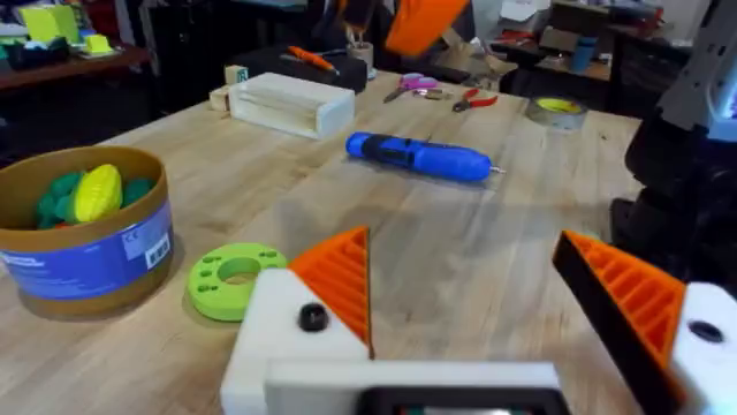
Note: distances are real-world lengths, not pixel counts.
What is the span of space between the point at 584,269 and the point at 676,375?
0.048 metres

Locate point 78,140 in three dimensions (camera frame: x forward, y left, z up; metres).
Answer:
(2.524, 1.725, 0.432)

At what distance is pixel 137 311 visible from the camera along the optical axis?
0.359m

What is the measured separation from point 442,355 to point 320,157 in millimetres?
369

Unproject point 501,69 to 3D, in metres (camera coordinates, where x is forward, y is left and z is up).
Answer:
(1.526, -0.495, 0.517)

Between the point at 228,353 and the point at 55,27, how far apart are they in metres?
1.519

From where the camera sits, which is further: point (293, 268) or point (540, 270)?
point (540, 270)

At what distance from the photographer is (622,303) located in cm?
15.8

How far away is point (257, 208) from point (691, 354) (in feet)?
1.423

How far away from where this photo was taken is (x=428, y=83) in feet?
3.052

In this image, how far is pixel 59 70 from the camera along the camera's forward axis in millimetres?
1254

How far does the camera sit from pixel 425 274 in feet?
1.375

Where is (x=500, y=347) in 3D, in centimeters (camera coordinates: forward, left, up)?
(35.0, -11.2, -11.3)

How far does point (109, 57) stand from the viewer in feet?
4.477

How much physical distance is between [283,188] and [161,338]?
0.820 ft

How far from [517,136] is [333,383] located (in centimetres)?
70.5

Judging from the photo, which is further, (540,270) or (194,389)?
(540,270)

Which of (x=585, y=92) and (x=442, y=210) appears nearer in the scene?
(x=442, y=210)

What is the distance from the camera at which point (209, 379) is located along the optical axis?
31.0 cm

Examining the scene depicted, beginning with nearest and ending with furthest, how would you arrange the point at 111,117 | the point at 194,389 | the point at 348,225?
the point at 194,389 < the point at 348,225 < the point at 111,117

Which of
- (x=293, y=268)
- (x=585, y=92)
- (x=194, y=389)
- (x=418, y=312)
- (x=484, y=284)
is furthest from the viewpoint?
(x=585, y=92)

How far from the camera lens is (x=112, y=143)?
24.45 inches

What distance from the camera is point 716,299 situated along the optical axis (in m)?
0.153
